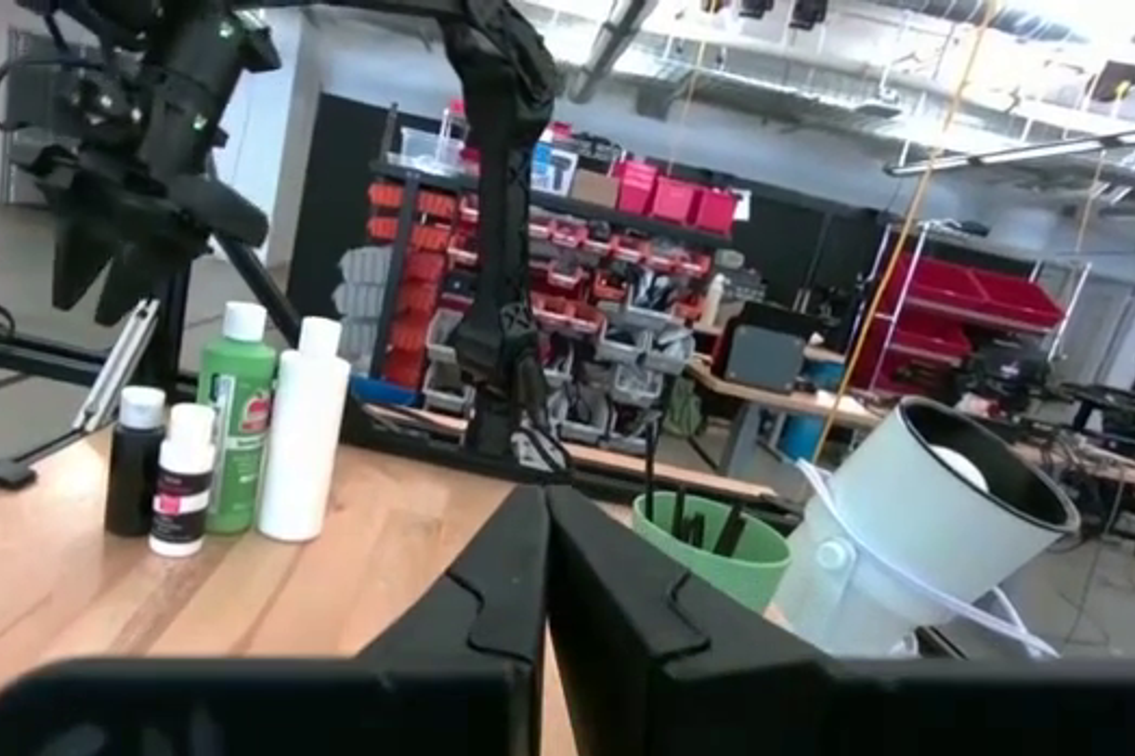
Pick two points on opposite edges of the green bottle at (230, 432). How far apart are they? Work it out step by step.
Real size ~ 16.2 cm
Endpoints: (218, 530), (246, 305)
Size in the image = sqrt((246 - 218)**2 + (530 - 305)**2) = 227 px
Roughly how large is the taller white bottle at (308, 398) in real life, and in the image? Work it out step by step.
Real size ~ 16.4 cm
Endpoints: (285, 541), (322, 319)
Size in the image = sqrt((322 - 285)**2 + (541 - 319)**2) = 225 px
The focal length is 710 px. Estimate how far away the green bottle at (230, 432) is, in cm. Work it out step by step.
Depth = focal length * real size / size in the image = 710 * 16.2 / 227 = 50.7 cm
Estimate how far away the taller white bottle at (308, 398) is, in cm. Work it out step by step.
Depth = focal length * real size / size in the image = 710 * 16.4 / 225 = 51.8 cm
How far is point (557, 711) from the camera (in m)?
0.40
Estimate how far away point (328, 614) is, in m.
0.44
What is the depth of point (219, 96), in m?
0.44
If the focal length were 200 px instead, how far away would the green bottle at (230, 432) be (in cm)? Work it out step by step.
Depth = focal length * real size / size in the image = 200 * 16.2 / 227 = 14.3 cm
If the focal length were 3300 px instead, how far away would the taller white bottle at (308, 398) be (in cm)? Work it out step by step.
Depth = focal length * real size / size in the image = 3300 * 16.4 / 225 = 240.5 cm
